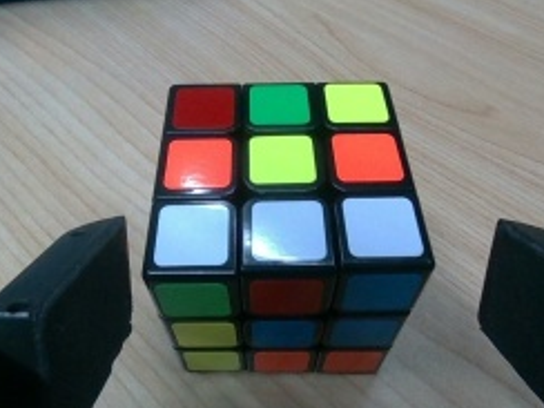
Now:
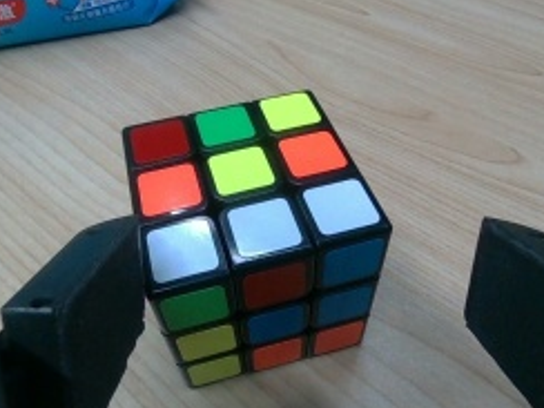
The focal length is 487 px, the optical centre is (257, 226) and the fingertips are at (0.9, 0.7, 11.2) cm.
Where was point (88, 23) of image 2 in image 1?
out of view
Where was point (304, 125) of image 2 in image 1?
[367, 123]
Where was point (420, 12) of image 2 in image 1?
out of view
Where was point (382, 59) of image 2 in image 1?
[439, 43]
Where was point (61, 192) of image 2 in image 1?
[86, 169]
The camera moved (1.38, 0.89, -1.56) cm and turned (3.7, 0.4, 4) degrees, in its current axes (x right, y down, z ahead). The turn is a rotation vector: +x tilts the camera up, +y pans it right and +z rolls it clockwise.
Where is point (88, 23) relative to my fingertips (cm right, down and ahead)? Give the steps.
In image 1: out of view, so can't triangulate
Estimated depth ≈ 26.6 cm
Right of the camera ≈ -9.4 cm
Down from the camera ≈ -11.2 cm
Offset = (right, down, depth) - fingertips = (-9.4, -11.2, 26.6) - (0.9, 0.7, 11.2) = (-10.3, -11.9, 15.4) cm
Between the fingers? no
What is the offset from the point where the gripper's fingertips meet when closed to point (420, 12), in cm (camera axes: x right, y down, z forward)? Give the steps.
In image 1: out of view, so can't triangulate
Estimated depth ≈ 27.5 cm
Right of the camera = (x - centre x) · depth / focal length = (420 - 257) · 27.5 / 487 = 9.2 cm
Down from the camera = (y - centre y) · depth / focal length = (12 - 226) · 27.5 / 487 = -12.1 cm
Offset = (right, down, depth) - fingertips = (9.2, -12.1, 27.5) - (0.9, 0.7, 11.2) = (8.3, -12.8, 16.3) cm
Between the fingers? no
